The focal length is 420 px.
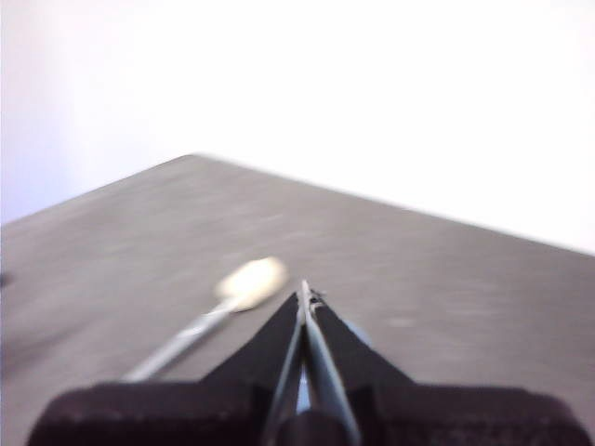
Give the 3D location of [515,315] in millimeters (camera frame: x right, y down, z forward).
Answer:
(294, 131, 589)

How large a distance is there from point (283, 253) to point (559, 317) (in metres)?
0.421

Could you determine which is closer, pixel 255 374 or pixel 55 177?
pixel 255 374

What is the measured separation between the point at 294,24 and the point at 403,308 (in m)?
0.567

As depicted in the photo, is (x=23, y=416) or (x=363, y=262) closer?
(x=23, y=416)

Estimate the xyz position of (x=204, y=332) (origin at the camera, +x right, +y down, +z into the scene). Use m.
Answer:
(-0.133, 0.148, 0.561)

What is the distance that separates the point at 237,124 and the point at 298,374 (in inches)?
36.46

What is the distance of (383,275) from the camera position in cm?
66.9

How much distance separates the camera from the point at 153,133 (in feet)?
3.695

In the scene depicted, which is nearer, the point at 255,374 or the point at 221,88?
the point at 255,374

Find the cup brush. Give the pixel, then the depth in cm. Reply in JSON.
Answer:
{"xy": [219, 307], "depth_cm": 58.3}

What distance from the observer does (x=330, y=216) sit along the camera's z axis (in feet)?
2.730

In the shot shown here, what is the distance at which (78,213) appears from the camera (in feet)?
2.735

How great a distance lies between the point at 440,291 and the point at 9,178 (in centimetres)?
116.9

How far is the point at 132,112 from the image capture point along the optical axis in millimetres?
1134

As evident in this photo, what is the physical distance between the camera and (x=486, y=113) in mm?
707

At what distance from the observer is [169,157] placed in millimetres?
1140

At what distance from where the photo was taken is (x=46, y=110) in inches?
48.39
